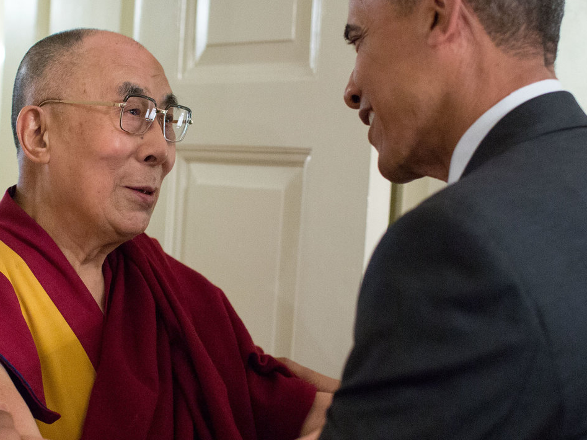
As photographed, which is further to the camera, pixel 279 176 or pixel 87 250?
pixel 279 176

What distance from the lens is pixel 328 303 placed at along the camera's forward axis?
83.7 inches

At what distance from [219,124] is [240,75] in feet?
0.44

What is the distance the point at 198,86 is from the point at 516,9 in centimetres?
134

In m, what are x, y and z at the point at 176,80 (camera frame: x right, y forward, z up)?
(-0.31, 2.43, 0.37)

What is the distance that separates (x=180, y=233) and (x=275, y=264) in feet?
1.08

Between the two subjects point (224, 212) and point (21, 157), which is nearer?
point (21, 157)

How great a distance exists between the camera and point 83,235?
1579mm

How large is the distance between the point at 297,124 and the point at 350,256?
0.35 meters

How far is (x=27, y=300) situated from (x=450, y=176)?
688mm

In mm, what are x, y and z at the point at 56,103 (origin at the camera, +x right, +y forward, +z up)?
(-408, 1574, 200)

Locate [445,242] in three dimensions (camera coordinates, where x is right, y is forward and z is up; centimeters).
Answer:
(15, 87, -2)

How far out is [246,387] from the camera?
1.66 meters

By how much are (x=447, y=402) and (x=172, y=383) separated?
783mm

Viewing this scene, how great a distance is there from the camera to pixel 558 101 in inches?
43.7

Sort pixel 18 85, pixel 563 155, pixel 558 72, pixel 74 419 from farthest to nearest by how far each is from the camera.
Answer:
1. pixel 558 72
2. pixel 18 85
3. pixel 74 419
4. pixel 563 155

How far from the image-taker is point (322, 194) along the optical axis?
2.14m

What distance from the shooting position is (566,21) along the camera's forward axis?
2095mm

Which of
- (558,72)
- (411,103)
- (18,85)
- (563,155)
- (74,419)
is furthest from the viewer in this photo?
(558,72)

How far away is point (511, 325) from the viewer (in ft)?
2.74

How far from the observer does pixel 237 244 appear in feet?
7.61

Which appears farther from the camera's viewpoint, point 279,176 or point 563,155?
point 279,176

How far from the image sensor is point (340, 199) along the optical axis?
6.92ft
